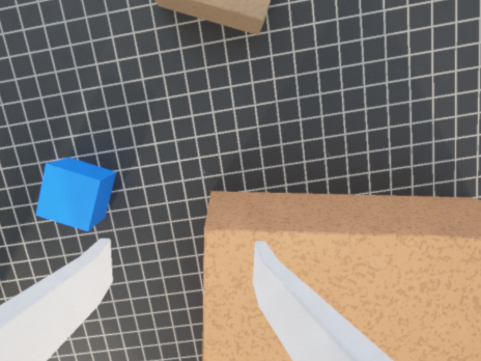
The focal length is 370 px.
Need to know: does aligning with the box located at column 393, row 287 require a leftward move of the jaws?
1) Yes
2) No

2

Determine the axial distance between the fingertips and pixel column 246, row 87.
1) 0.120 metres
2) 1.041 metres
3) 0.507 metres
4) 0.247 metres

1

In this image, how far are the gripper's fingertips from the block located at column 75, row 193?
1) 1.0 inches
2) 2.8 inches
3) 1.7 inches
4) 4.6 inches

4

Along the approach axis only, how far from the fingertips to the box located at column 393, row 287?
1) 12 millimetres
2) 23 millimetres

2

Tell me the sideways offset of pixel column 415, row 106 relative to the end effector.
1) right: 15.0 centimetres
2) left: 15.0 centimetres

1

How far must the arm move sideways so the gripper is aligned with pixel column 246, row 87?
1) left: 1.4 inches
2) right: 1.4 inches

2

